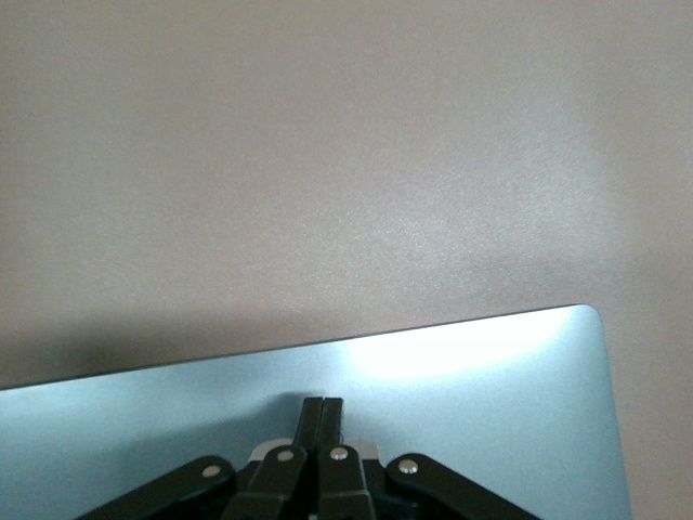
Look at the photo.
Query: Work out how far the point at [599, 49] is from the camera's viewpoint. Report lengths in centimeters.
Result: 23 centimeters
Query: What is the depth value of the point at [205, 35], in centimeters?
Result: 20 centimeters
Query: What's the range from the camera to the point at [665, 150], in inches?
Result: 9 inches
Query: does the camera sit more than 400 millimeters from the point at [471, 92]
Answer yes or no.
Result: No
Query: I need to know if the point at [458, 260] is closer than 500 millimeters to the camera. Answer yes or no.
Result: Yes
